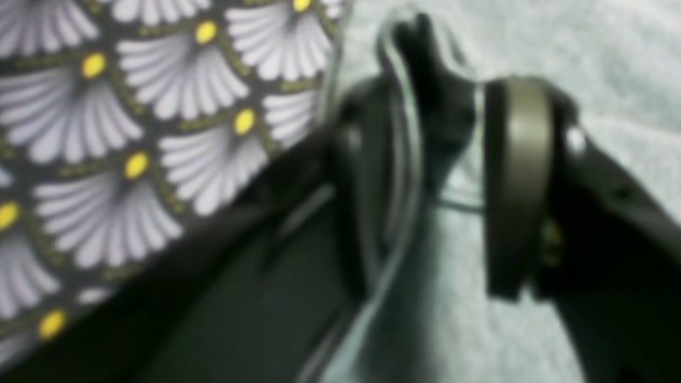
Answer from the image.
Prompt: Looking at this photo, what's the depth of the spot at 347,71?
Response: 0.150 metres

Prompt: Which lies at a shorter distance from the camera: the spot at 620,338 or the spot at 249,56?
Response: the spot at 620,338

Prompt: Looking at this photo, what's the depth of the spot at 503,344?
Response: 0.145 metres

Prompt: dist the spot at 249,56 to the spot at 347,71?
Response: 0.027 metres

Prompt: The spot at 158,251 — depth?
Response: 0.143 metres

